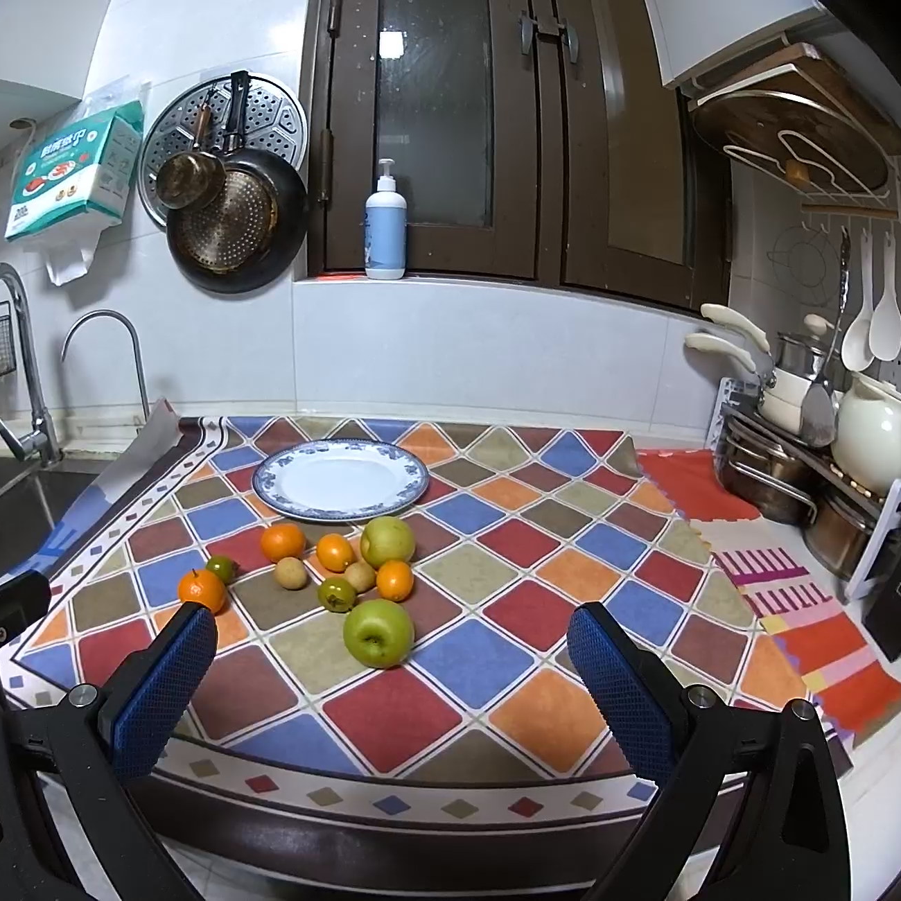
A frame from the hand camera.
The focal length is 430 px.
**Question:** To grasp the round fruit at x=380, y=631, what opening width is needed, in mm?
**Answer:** Something like 49 millimeters.

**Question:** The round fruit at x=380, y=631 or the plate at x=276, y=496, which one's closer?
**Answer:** The round fruit is closest.

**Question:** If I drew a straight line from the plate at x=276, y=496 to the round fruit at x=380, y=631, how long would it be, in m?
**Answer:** Just about 0.259 meters.

